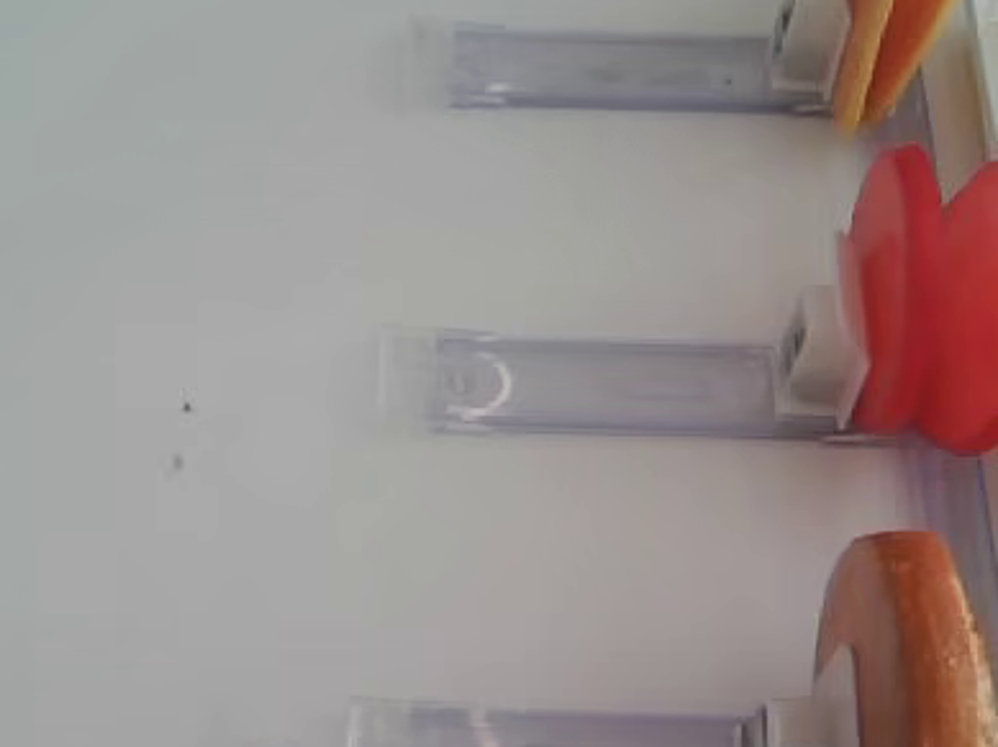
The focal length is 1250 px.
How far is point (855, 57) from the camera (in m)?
0.415
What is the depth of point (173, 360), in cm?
40.6
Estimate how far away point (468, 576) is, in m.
0.372
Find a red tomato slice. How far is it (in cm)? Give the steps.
Pixel: (894, 237)
Endpoints: (882, 432), (899, 148)
Size in the image = √((899 - 882)² + (432 - 148)²) = 285 px
Actual size ≈ 7.8 cm
Depth = focal length · actual size / size in the image = 1250 · 7.8 / 285 = 34.2 cm
